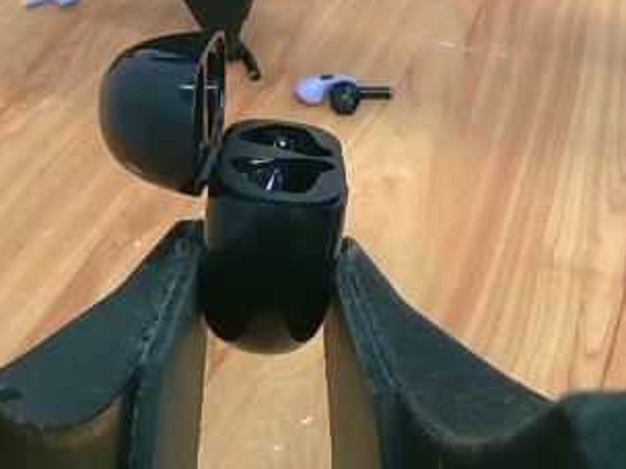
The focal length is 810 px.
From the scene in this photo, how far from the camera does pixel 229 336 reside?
0.123m

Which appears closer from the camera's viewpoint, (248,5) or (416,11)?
(248,5)

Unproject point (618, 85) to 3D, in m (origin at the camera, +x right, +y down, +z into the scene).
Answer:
(0.153, -0.075, 0.404)

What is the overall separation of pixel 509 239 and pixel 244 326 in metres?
0.239

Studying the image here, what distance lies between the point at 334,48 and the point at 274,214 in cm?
32.9

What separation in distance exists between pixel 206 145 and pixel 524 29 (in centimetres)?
35.6

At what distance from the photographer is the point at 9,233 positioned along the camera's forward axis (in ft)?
1.125

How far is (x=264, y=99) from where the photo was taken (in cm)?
39.8

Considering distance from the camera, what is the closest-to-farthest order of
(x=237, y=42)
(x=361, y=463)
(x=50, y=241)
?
1. (x=361, y=463)
2. (x=50, y=241)
3. (x=237, y=42)

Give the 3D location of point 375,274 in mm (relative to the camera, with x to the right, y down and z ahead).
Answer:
(9, 6, 121)

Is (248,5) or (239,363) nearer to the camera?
(239,363)

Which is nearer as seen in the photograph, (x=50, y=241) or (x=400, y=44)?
(x=50, y=241)

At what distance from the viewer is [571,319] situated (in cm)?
31.6

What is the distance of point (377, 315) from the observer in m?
0.103

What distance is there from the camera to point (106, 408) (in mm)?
70

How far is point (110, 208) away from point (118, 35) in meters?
0.129

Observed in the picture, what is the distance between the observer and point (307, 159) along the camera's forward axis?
0.125 meters

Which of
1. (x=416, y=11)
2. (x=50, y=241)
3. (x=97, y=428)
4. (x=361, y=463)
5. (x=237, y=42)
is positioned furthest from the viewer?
(x=416, y=11)

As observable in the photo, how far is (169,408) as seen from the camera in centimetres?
9.5

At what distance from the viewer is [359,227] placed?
346mm

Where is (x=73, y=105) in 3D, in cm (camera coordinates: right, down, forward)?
(-12.1, -6.5, 39.5)

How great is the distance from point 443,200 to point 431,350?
0.269m

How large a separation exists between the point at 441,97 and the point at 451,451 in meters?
0.367
